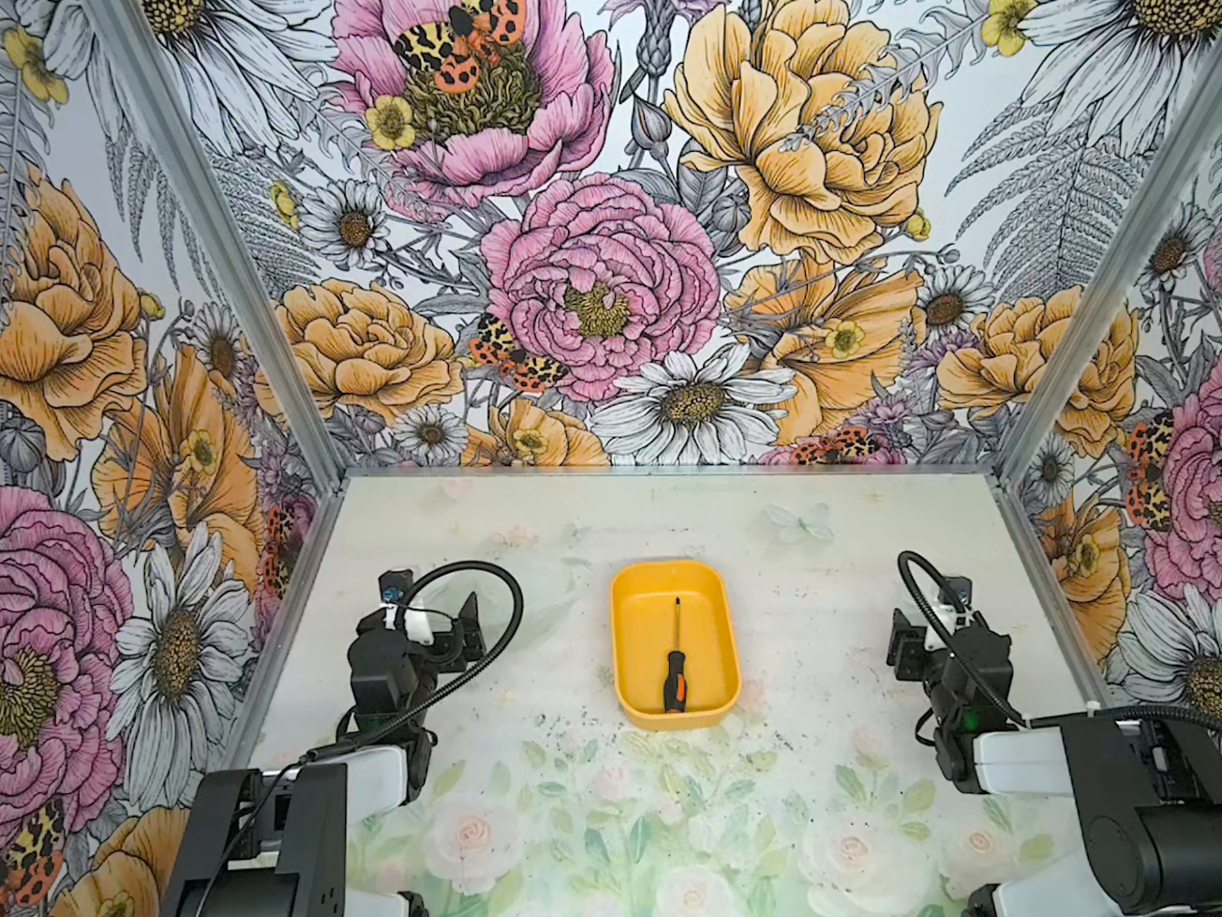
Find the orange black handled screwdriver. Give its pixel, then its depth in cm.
(677, 685), 93.9 cm
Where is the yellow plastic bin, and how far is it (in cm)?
(642, 602), 105.3 cm
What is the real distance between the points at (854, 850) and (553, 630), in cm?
48.9
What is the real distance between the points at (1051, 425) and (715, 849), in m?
0.863
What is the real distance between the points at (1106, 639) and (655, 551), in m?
0.672
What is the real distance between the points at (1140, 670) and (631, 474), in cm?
82.1
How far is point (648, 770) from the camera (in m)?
0.900
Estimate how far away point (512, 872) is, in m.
0.824
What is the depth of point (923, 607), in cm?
68.2
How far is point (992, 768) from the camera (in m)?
0.675
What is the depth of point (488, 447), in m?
1.252
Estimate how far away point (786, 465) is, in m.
1.289
